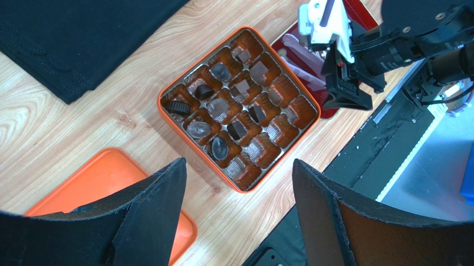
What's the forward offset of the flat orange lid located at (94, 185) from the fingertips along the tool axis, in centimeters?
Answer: 7.5cm forward.
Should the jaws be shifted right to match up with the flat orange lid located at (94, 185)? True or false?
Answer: false
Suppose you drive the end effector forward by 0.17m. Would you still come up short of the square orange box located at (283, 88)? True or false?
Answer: true
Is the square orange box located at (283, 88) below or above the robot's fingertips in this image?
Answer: The square orange box located at (283, 88) appears above the robot's fingertips in the image.
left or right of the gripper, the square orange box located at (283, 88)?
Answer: Should be right.
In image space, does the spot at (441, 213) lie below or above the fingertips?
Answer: The spot at (441, 213) appears below the fingertips in the image.
